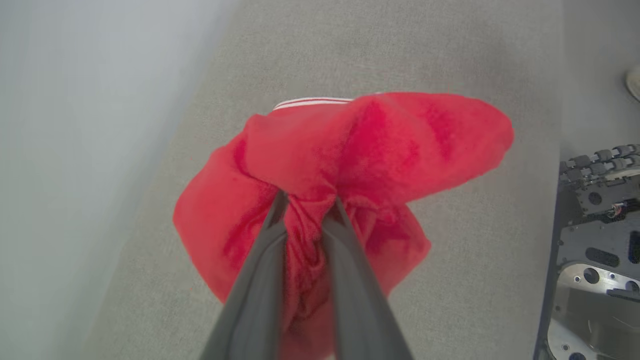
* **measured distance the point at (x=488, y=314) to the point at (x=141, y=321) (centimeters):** 39.6
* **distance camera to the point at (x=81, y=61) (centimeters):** 33.6
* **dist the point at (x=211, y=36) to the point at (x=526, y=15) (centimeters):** 56.9
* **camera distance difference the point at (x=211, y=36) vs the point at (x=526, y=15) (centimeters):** 15.0
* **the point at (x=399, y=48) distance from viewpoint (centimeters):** 36.1
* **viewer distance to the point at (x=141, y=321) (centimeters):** 28.5
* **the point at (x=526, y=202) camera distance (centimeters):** 28.3
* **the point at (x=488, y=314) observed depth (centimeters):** 25.0
